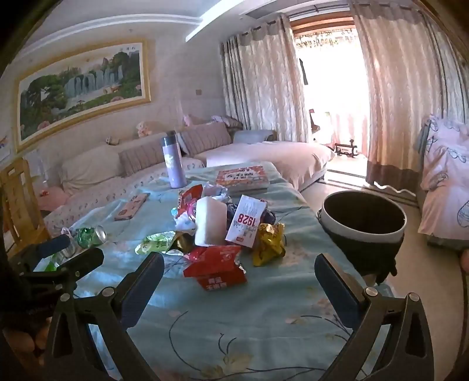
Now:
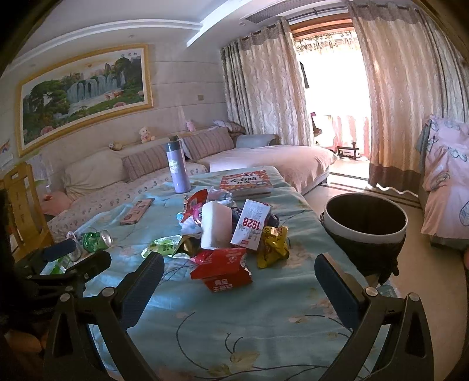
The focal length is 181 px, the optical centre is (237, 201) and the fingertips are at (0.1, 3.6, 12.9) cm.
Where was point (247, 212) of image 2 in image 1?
[243, 208]
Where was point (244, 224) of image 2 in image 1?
[239, 221]
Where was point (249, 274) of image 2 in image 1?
[243, 272]
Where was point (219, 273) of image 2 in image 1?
[213, 271]
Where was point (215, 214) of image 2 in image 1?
[210, 209]
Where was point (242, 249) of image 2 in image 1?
[237, 246]
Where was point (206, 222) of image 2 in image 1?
[200, 218]
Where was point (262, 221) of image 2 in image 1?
[258, 218]
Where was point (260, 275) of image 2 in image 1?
[255, 273]
